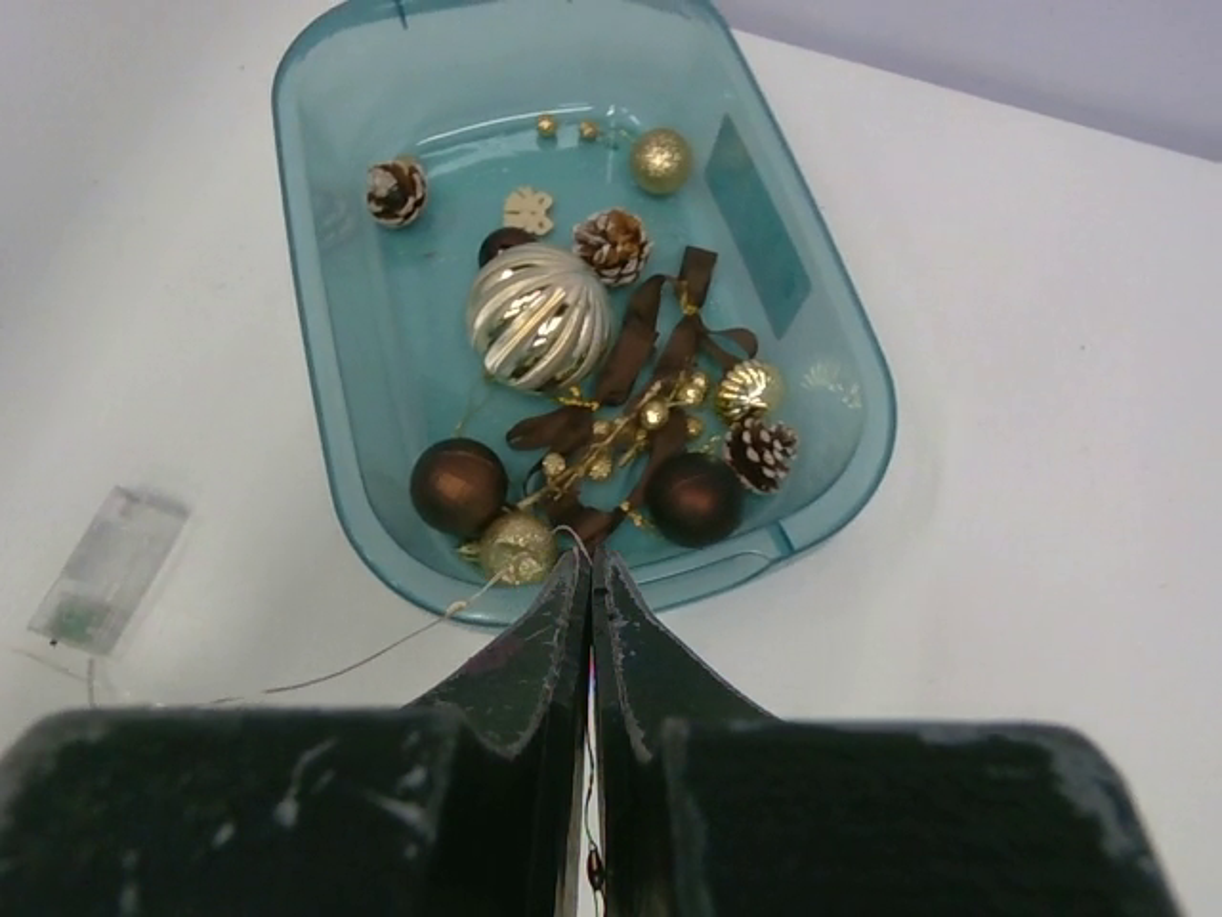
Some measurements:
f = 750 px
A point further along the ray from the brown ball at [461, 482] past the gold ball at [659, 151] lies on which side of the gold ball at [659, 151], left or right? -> right
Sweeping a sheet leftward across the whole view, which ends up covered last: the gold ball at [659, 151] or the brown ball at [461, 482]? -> the brown ball
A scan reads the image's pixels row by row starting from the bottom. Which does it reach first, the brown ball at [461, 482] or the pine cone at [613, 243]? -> the brown ball
